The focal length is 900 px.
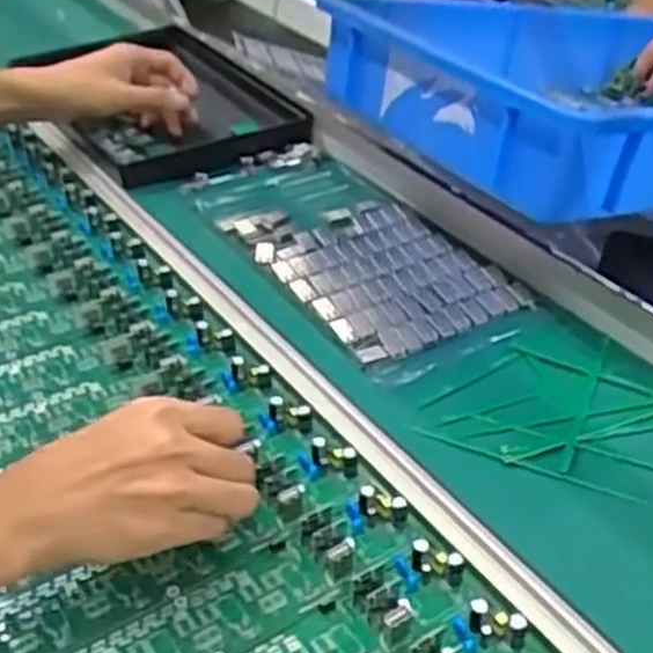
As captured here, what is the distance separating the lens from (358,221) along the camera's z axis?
74.9cm

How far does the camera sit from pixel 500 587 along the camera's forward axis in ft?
1.492

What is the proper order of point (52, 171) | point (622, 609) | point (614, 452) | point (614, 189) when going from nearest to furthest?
point (622, 609) → point (614, 452) → point (614, 189) → point (52, 171)

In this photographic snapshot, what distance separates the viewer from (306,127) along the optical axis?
33.90 inches

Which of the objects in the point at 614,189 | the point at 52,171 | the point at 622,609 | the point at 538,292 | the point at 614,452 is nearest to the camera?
the point at 622,609

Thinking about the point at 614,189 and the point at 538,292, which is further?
the point at 538,292

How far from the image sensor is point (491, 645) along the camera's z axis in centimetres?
43.3

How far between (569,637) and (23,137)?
720 millimetres

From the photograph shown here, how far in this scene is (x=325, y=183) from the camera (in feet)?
2.704

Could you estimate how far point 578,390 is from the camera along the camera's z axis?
57.9cm

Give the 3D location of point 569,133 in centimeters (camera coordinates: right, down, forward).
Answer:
(14.7, -11.6, 54.3)

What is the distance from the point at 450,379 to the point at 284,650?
0.721 ft

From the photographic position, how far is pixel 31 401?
60.1cm

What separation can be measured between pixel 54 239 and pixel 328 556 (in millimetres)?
389

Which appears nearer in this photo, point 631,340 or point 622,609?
point 622,609

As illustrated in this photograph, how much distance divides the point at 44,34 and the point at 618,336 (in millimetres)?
839

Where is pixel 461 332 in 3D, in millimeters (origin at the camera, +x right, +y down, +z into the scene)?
(95, 5, 629)

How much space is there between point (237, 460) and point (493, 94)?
29.1 cm

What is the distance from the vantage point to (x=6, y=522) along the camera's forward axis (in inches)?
16.52

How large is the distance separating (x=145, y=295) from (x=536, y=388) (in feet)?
0.974

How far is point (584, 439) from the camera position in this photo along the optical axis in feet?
1.772

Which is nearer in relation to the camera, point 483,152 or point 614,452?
point 614,452

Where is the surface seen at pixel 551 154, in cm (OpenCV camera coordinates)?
(13.8, -10.5, 54.9)
